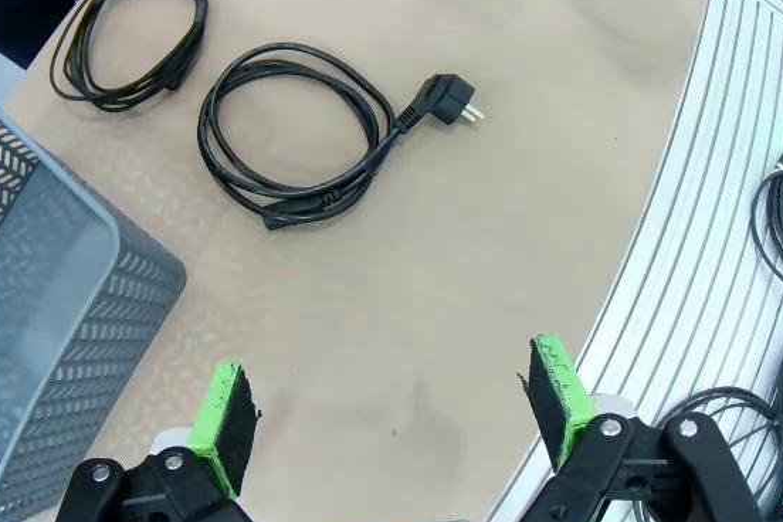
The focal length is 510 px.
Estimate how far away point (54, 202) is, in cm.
40.0
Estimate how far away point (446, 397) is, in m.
0.362
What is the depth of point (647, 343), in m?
0.509
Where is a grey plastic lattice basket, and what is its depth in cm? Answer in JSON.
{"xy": [57, 292], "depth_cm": 37.9}
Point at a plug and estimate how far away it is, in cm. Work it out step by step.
Location: (444, 95)
Edges: (432, 76), (439, 118)
Size in pixels = √((439 - 432)² + (118 - 76)²) = 43 px
Actual size ≈ 3.4 cm
Distance = focal length × actual size / size in pixels = 510 × 3.4 / 43 = 40.3 cm
